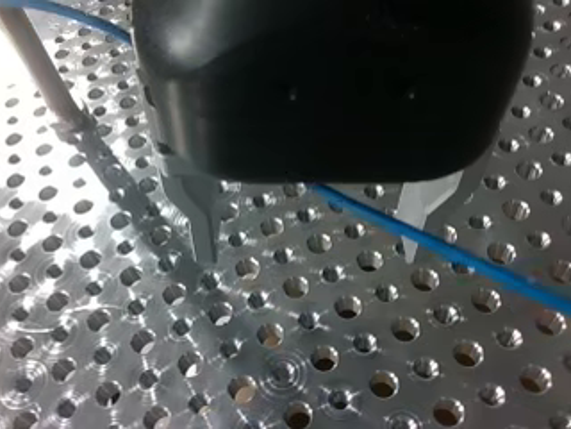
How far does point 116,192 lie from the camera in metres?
0.231

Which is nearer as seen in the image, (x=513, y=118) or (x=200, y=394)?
(x=200, y=394)

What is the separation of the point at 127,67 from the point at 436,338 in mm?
204

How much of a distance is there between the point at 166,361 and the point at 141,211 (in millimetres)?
68

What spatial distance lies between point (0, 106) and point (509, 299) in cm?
25.3

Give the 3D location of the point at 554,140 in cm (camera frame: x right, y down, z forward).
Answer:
(10.5, -2.9, 21.8)

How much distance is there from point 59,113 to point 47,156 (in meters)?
0.021

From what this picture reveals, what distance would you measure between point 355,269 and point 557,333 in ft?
0.218

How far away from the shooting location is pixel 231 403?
171 mm

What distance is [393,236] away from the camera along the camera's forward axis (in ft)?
0.659

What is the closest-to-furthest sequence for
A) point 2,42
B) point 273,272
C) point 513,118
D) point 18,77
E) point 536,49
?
point 273,272 → point 513,118 → point 536,49 → point 18,77 → point 2,42

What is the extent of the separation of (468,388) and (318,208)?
3.32 inches

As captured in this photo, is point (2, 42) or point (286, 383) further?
point (2, 42)

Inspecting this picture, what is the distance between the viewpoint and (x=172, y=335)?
188 mm

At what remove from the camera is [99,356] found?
18.7 centimetres

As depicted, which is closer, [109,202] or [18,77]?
[109,202]

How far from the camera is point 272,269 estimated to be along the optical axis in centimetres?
19.9

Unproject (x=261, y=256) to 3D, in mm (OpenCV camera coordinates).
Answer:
(-9, 16, 203)

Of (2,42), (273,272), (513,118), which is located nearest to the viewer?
(273,272)

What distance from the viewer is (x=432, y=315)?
181mm

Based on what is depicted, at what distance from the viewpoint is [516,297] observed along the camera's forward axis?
0.593 ft

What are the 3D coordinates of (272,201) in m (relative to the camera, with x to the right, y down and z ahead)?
(-0.005, -0.005, 0.218)

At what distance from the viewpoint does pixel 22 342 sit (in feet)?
0.636
